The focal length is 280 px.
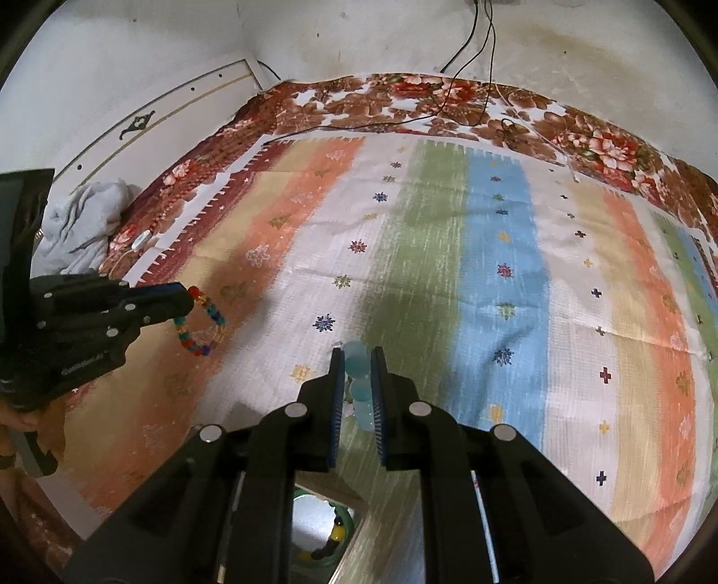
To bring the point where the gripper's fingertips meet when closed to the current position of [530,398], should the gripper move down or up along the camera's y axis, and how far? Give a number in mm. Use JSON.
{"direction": "down", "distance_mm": 67}

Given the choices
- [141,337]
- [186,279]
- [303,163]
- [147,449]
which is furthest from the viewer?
[303,163]

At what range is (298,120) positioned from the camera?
689 mm

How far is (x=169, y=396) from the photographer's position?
0.785 ft

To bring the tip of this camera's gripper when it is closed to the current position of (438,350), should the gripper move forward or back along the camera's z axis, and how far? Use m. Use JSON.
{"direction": "forward", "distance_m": 0.132}

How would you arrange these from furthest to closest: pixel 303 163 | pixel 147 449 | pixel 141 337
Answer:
pixel 303 163 > pixel 141 337 > pixel 147 449

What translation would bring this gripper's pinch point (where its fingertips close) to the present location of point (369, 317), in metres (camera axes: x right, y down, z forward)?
(0.011, -0.008, 0.164)

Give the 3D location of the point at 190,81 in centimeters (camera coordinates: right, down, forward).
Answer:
(-61.3, -76.2, 64.3)

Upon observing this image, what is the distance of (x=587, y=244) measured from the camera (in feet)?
1.043

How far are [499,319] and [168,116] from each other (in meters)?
1.068

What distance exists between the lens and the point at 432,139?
1.765 feet

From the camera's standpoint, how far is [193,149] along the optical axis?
2.263ft

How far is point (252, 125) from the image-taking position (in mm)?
721

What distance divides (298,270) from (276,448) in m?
0.293

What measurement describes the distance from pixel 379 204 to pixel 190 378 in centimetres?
35.4

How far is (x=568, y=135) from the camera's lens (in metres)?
0.518

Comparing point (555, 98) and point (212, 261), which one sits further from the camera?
point (555, 98)

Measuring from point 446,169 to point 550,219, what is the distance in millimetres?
210

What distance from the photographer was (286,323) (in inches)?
11.71

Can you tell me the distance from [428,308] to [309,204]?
26.0 cm

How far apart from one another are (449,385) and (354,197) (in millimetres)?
316

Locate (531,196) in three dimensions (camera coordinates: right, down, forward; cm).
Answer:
(30.4, -16.6, 39.7)

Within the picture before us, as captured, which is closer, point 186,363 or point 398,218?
point 186,363

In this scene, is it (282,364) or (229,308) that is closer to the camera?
(282,364)

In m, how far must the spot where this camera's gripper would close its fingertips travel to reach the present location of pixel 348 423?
0.130

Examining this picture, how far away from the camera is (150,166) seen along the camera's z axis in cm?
61.7

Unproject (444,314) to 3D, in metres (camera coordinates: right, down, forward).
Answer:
(0.092, 0.025, 0.285)
